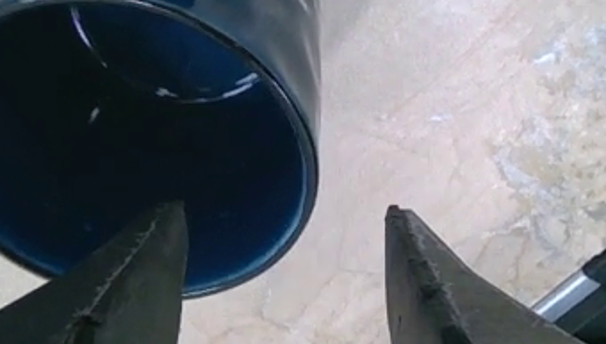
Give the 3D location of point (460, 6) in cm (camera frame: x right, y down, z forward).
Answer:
(4.9, -5.2, 23.4)

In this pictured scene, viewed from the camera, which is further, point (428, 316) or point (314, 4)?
point (314, 4)

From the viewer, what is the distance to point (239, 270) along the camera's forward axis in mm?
195

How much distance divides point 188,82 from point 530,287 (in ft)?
0.540

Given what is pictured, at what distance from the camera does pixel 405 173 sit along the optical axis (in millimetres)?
281

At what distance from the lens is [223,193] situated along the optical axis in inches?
8.55

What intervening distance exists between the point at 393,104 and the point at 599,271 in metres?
0.114

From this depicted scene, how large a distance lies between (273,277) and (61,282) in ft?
0.719

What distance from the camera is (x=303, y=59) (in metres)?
0.174

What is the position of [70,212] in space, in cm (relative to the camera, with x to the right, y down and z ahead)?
(-6.2, 1.1, 20.9)

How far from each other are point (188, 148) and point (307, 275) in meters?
0.101

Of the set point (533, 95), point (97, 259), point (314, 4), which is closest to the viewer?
point (97, 259)

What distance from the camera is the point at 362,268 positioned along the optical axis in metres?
0.315

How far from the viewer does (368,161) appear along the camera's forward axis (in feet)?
0.911

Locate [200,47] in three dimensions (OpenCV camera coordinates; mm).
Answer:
(-33, -40, 243)

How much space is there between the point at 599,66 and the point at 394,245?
150 millimetres

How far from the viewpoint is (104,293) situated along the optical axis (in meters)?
0.099

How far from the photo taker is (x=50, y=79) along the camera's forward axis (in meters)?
0.223

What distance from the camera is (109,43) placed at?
0.803 ft

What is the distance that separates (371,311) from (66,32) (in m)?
0.173

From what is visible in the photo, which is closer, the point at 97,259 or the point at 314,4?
the point at 97,259

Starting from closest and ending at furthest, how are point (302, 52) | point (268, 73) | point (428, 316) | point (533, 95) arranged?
point (428, 316) → point (268, 73) → point (302, 52) → point (533, 95)

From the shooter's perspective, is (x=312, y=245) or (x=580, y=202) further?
(x=312, y=245)
